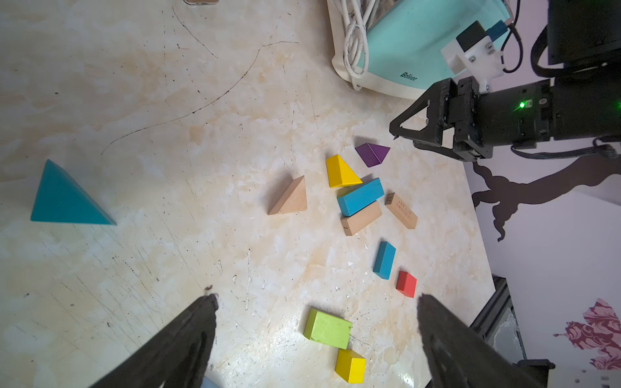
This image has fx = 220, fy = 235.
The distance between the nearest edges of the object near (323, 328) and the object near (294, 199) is 115 mm.
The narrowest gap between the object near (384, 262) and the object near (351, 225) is 41 mm.
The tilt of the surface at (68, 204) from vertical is 86 degrees.
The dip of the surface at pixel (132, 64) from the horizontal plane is 0 degrees.
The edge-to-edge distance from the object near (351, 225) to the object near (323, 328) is 99 mm.
